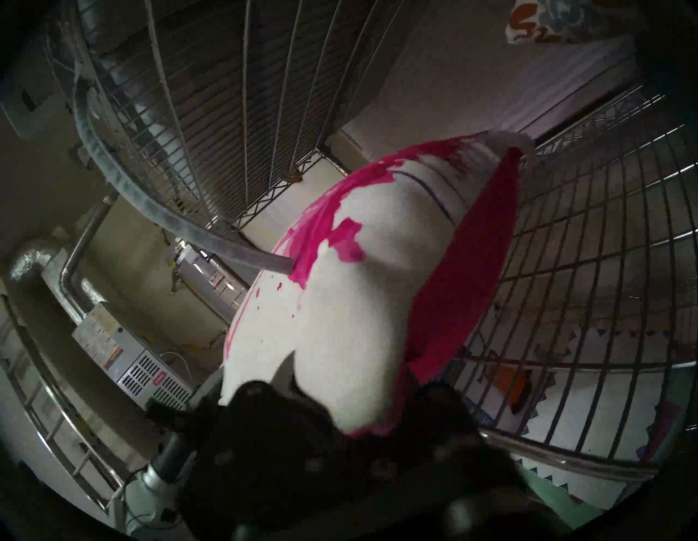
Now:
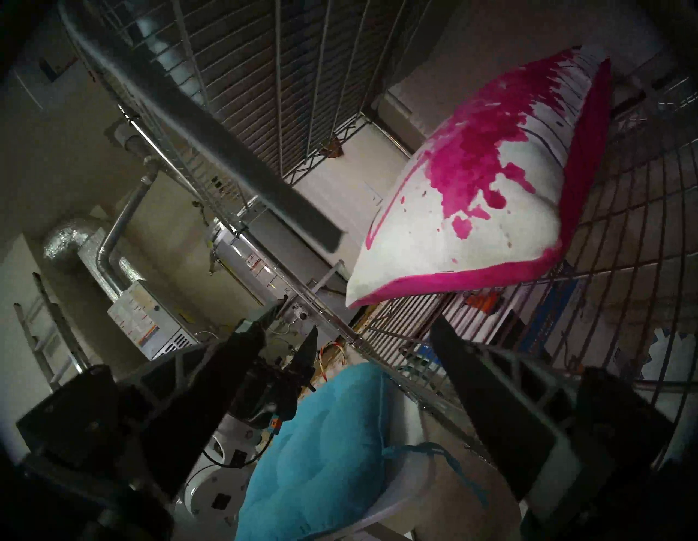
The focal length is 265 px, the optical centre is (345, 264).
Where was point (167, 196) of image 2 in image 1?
[128, 216]
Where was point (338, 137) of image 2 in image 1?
[298, 168]
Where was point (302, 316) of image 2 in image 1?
hidden
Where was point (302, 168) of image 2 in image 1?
[264, 199]
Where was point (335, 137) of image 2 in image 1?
[295, 168]
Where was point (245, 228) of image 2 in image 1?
[215, 253]
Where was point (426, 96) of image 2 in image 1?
[372, 133]
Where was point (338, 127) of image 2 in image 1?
[297, 161]
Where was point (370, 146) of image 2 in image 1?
[327, 176]
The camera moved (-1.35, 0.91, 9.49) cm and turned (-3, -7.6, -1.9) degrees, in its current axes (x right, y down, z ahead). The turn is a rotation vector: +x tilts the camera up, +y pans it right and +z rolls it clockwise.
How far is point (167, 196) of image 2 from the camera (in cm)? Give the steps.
In image 1: (128, 216)
Lens distortion: too large to triangulate
Depth ≈ 259.6 cm
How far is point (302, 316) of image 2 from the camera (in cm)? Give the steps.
In image 1: hidden, so can't triangulate
Depth ≈ 208.8 cm
